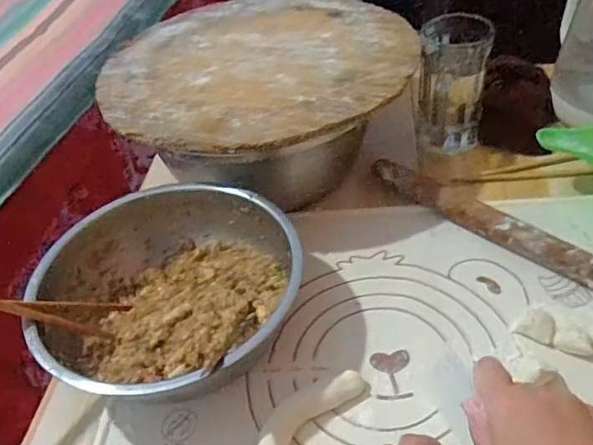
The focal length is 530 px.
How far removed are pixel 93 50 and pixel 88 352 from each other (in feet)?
2.913

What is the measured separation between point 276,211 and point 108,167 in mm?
679

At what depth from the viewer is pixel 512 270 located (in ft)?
1.677

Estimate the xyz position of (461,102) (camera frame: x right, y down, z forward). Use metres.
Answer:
(0.197, -0.141, 0.639)

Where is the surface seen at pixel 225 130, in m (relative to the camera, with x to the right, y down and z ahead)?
(-0.067, -0.086, 0.512)

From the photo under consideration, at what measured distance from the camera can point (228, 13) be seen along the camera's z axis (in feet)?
2.408

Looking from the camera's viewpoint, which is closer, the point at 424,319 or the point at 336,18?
the point at 424,319

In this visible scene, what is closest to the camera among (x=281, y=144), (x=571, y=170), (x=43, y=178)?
(x=281, y=144)

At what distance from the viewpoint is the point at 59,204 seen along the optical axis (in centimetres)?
98.1

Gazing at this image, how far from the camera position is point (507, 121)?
27.66 inches

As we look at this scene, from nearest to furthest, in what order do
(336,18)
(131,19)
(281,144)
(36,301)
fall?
(36,301) < (281,144) < (336,18) < (131,19)

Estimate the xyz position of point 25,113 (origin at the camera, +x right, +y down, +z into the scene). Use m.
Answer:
(-0.490, -0.195, 0.985)

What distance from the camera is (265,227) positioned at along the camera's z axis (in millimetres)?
516

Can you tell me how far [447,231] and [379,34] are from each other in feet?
0.819

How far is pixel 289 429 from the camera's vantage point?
41.4cm

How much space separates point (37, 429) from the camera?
1.477 feet

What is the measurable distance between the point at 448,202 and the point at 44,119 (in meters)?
0.772

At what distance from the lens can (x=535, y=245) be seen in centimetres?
50.1

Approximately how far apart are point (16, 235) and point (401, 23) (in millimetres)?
699

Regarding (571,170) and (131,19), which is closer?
(571,170)

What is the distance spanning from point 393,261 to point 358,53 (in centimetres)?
23.3

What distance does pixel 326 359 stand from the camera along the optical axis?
18.23 inches

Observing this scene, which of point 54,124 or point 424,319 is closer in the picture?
point 424,319
